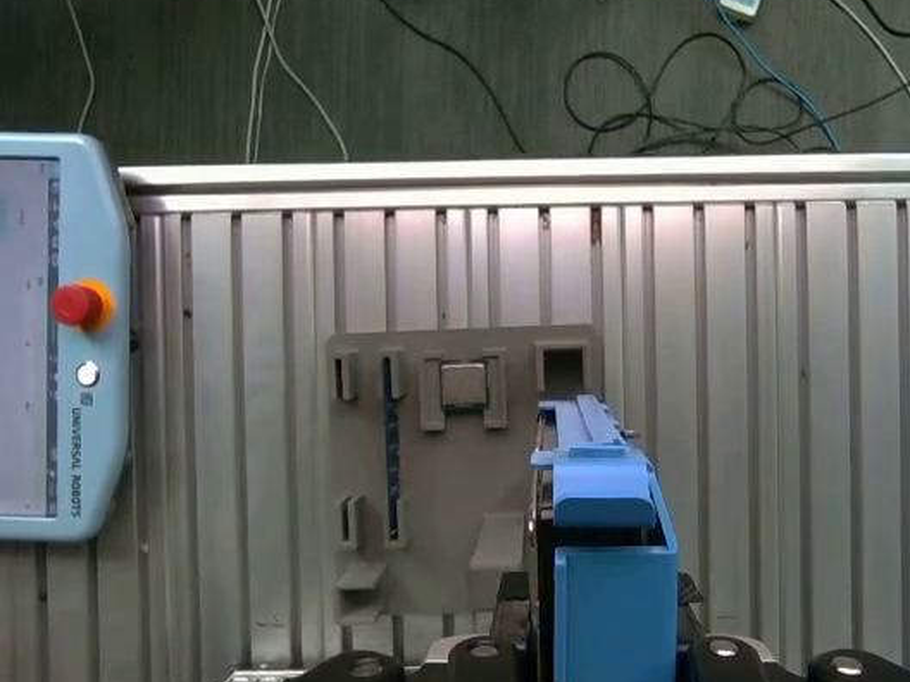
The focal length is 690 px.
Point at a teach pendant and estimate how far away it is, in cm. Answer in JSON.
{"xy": [54, 350], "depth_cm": 49.5}
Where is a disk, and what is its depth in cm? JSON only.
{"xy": [605, 557], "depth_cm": 11.6}
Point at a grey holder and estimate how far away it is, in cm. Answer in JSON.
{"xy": [500, 488], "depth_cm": 52.4}
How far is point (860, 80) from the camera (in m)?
1.375
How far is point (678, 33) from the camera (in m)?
1.366
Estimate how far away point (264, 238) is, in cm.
53.1
